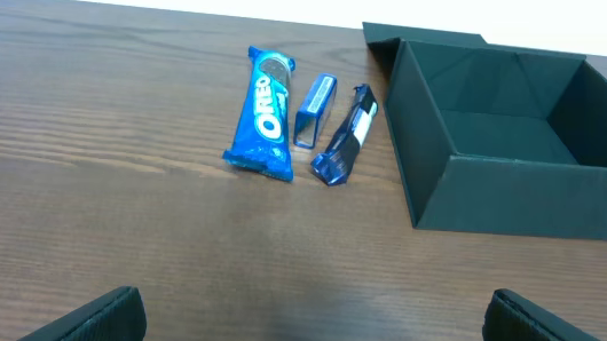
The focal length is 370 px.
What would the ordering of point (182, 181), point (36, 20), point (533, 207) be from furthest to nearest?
point (36, 20) > point (182, 181) > point (533, 207)

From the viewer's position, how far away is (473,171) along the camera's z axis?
243mm

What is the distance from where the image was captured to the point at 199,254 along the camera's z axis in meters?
0.265

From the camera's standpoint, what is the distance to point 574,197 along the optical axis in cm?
26.5

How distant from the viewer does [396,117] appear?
37.8cm

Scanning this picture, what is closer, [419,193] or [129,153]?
[419,193]

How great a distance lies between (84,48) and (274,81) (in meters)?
0.267

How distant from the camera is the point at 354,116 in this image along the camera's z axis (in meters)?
0.350

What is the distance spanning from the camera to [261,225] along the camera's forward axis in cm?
28.9

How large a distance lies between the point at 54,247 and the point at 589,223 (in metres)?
0.403

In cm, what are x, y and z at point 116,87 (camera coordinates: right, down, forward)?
(-20.3, -9.0, 40.8)

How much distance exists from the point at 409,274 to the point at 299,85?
0.263m

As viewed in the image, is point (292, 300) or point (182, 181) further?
point (182, 181)

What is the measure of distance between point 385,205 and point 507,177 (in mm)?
99

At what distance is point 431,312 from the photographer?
24.7 centimetres

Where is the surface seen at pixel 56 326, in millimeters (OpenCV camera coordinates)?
(-47, 29, 70)

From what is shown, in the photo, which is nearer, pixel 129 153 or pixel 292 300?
pixel 292 300

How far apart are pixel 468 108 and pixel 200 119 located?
0.296 meters

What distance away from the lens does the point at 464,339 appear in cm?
23.5

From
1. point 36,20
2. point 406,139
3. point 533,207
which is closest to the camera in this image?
point 533,207

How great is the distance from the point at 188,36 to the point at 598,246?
20.40 inches

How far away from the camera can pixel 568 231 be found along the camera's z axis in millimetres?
296

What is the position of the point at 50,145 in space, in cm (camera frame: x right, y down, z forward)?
(-22.3, -2.2, 33.2)
